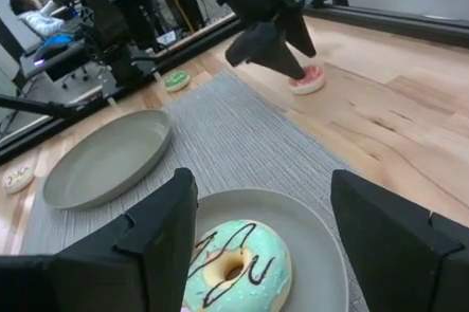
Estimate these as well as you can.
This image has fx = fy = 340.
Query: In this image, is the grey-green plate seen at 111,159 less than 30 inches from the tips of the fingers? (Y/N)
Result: Y
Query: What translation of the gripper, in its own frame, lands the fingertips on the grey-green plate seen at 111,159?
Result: 7.2 inches left, then 6.5 inches down, then 13.6 inches forward
